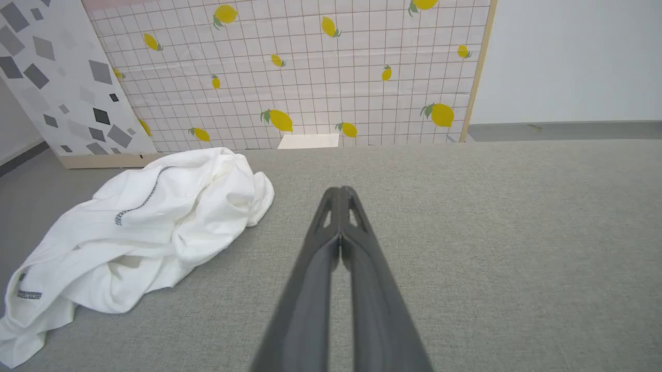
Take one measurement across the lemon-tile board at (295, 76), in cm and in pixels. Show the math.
Physical span ~ 123.3 cm
Opposite edges: (118, 76), (474, 76)
Apparent span = 474 - 118 = 356 px
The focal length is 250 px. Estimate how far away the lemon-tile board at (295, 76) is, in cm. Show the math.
Depth = focal length * physical span / apparent span = 250 * 123.3 / 356 = 86.6 cm
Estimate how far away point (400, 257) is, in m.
0.25
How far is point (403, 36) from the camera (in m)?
0.76
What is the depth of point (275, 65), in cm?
83.5
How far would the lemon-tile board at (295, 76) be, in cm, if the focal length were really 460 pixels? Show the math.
Depth = focal length * physical span / apparent span = 460 * 123.3 / 356 = 159.3 cm
